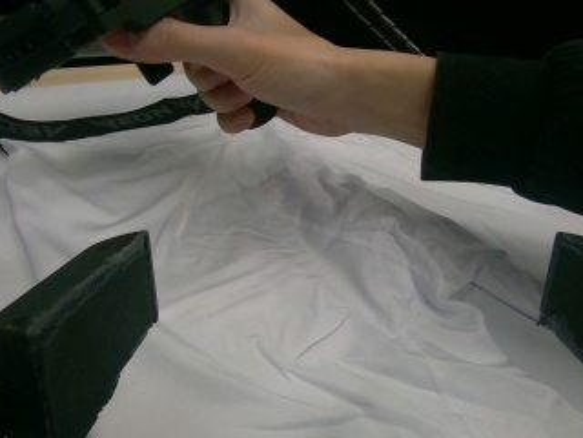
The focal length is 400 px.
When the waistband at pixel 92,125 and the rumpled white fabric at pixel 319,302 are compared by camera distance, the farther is the waistband.
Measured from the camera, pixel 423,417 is 17.5 centimetres away.
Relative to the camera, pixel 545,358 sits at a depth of 21.9 centimetres.
